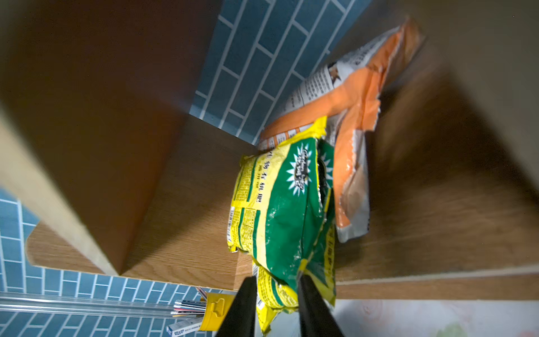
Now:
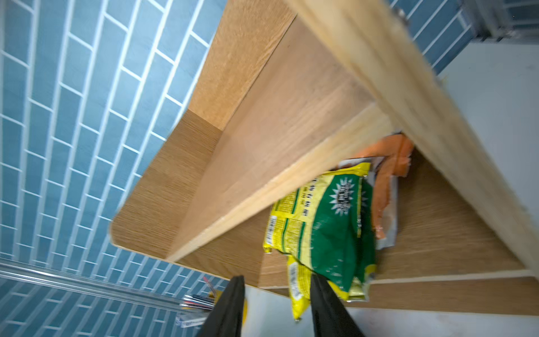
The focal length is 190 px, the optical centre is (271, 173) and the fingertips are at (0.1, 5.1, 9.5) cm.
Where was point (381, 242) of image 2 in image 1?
[345, 232]
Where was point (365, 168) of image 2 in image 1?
[322, 125]
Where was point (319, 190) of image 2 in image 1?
[274, 166]
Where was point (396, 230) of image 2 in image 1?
[369, 211]
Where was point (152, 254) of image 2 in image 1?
[88, 270]
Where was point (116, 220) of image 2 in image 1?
[35, 235]
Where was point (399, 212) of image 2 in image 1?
[370, 186]
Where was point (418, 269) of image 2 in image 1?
[402, 264]
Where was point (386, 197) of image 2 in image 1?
[351, 163]
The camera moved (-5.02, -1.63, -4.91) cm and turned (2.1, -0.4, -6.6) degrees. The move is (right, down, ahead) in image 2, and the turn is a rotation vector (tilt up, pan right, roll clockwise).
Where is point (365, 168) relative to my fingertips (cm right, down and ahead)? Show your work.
In image 1: (322, 125)
Lens distortion: small
Without the rotation = (322, 125) rotated by (-2.1, 0.4, 6.6) degrees = (328, 138)
Parallax in x = 328 - 365 = -37 px
Pixels from centre = 328 - 271 = 57 px
Depth = (focal length × move right - pixels from centre × move ahead) / parallax = (190 × (-5.02) - 57 × (-4.91)) / (-37) = (-953.8 - (-279.87)) / (-37) = -673.93 / (-37) = 18.2 cm
Right of the camera = (x - centre x) × depth / focal length = (365 - 271) × 18.2 / 190 = 9.0 cm
Down from the camera = (y - centre y) × depth / focal length = (168 - 173) × 18.2 / 190 = -0.5 cm
From the fingertips = (right, down, depth) - fingertips = (9.0, -0.5, 18.2) - (0.1, 5.1, 9.5) = (8.9, -5.6, 8.7) cm
Is that point where the fingertips would close? no
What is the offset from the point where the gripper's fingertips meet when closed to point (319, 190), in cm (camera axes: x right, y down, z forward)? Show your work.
In image 1: (274, 166)
Lens distortion: small
Without the rotation = (274, 166) rotated by (-2.1, 0.4, 6.6) degrees = (276, 173)
Parallax in x = 276 - 319 = -43 px
Pixels from centre = 276 - 271 = 5 px
Depth = (focal length × move right - pixels from centre × move ahead) / parallax = (190 × (-5.02) - 5 × (-4.91)) / (-43) = (-953.8 - (-24.55)) / (-43) = -929.25 / (-43) = 21.6 cm
Right of the camera = (x - centre x) × depth / focal length = (319 - 271) × 21.6 / 190 = 5.5 cm
Down from the camera = (y - centre y) × depth / focal length = (190 - 173) × 21.6 / 190 = 1.9 cm
From the fingertips = (right, down, depth) - fingertips = (5.5, 1.9, 21.6) - (0.1, 5.1, 9.5) = (5.4, -3.2, 12.1) cm
Is that point where the fingertips would close? no
